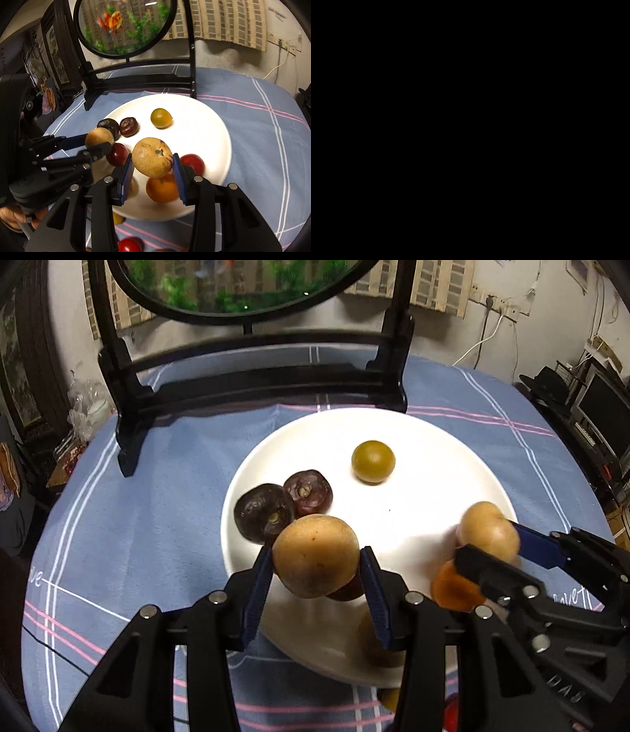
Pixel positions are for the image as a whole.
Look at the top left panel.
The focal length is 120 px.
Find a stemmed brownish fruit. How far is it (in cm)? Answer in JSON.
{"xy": [152, 157], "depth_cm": 9.9}
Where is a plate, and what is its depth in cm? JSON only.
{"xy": [204, 120], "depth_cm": 21.2}
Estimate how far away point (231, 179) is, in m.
0.142
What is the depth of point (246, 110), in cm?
21.9
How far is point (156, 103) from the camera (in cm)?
27.1
